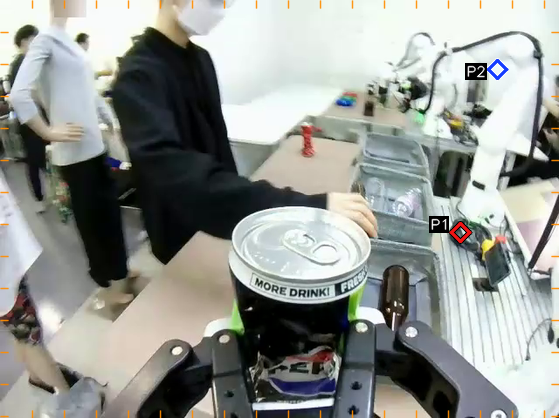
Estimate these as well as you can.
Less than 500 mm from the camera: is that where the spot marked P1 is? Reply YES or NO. NO
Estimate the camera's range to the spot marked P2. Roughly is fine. 2757 mm
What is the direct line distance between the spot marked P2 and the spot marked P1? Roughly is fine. 3103 mm
